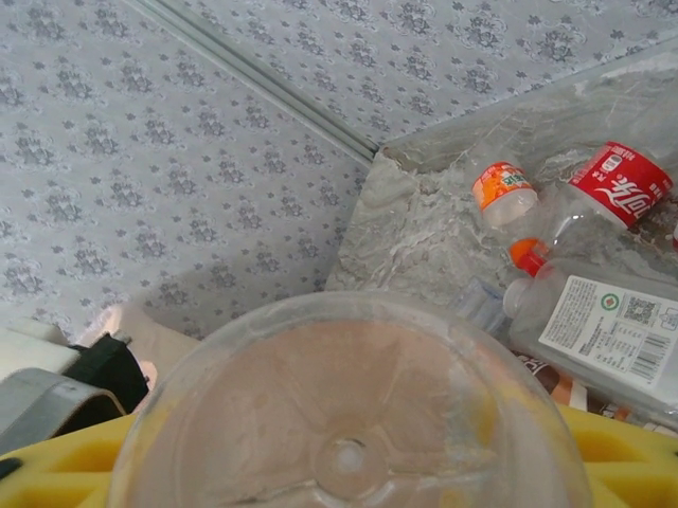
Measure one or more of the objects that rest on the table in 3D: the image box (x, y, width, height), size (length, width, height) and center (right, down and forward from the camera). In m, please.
1. plastic bottle with orange label: [462, 140, 76, 92]; [0.178, 0.063, 0.058]; [0.178, -0.097, 0.492] m

